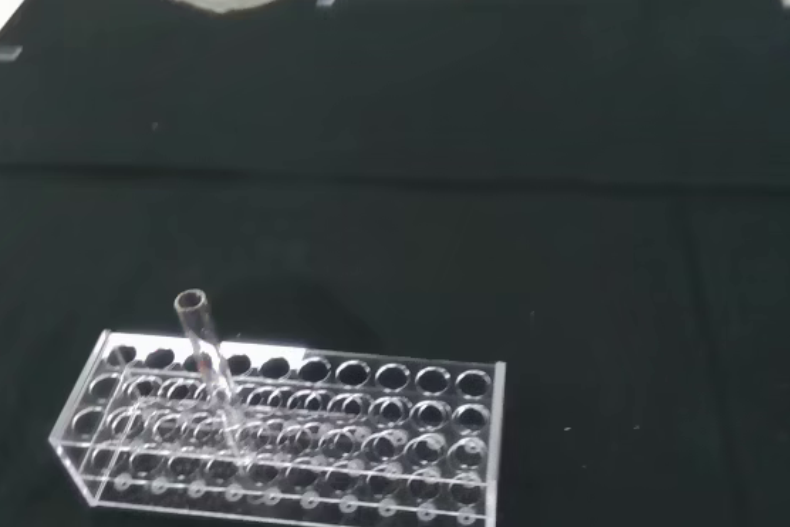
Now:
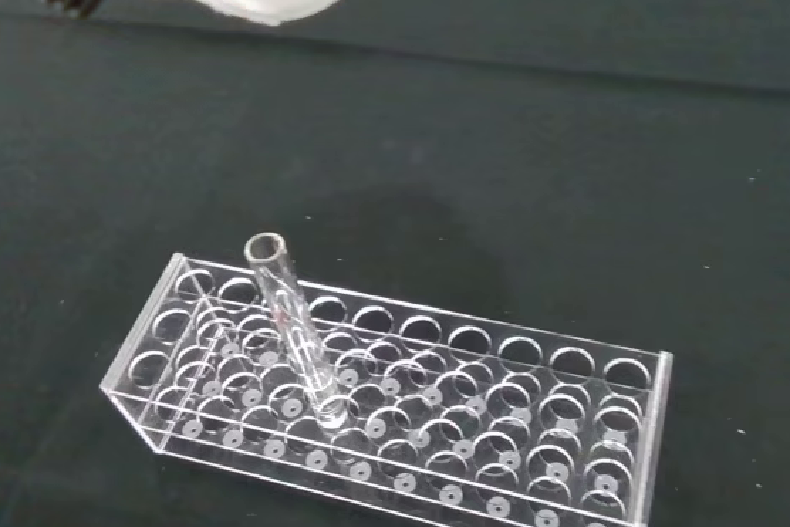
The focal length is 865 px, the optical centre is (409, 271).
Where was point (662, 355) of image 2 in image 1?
[498, 364]
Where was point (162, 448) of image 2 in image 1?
[98, 498]
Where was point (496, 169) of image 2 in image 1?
[362, 255]
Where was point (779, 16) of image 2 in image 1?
[568, 129]
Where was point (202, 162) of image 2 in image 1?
[110, 269]
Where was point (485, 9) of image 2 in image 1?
[341, 135]
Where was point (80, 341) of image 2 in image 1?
[12, 424]
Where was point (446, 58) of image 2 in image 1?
[314, 174]
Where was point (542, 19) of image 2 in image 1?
[388, 140]
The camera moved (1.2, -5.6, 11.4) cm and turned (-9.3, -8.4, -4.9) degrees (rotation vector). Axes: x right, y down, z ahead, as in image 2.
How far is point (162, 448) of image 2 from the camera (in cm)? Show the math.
In image 1: (98, 498)
Lens distortion: small
With the camera's turn undone = (98, 498) rotated by (9.3, 8.4, 4.9) degrees = (230, 327)
Disparity in y = 327 - 448 = -121 px
Pixels from centre = 327 - 271 = 56 px
Depth = (focal length * move down - pixels from centre * move ahead) / disparity = (865 * (-5.6) - 56 * 11.4) / (-121) = (-4844 - 638.4) / (-121) = -5482.4 / (-121) = 45.3 cm
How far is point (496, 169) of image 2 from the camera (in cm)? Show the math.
In image 1: (362, 255)
Lens distortion: small
With the camera's turn undone = (362, 255) rotated by (9.3, 8.4, 4.9) degrees = (497, 114)
Disparity in y = 114 - 169 = -55 px
Pixels from centre = 114 - 271 = -157 px
Depth = (focal length * move down - pixels from centre * move ahead) / disparity = (865 * (-5.6) - (-157) * 11.4) / (-55) = (-4844 - (-1789.8)) / (-55) = -3054.2 / (-55) = 55.5 cm
